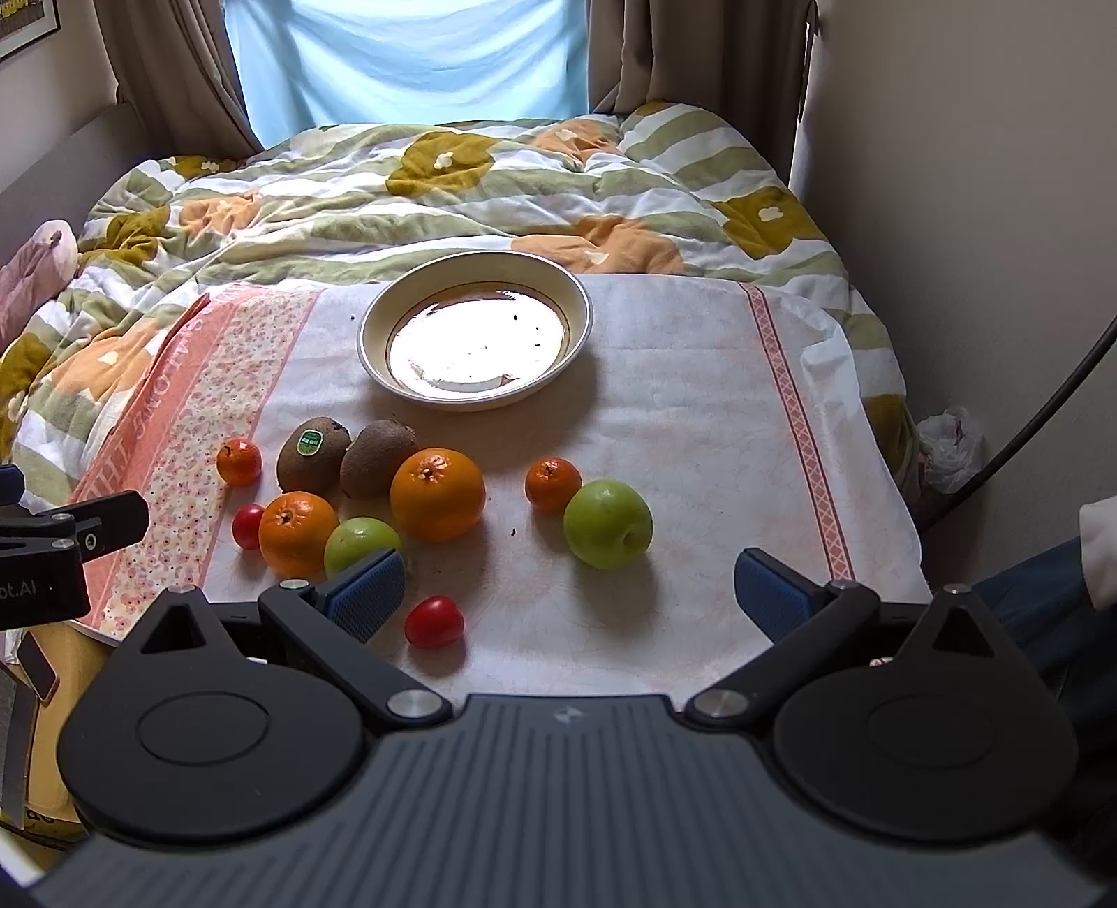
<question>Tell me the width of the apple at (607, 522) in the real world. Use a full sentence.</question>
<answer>The width across the apple at (607, 522) works out to 5.2cm.</answer>
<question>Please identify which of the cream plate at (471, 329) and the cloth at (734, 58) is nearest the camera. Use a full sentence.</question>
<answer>Depth-wise, of the cream plate at (471, 329) and the cloth at (734, 58), the nearer is the cream plate.</answer>
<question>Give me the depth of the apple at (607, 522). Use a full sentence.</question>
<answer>From where the picture was taken, the apple at (607, 522) is about 29.7cm away.</answer>
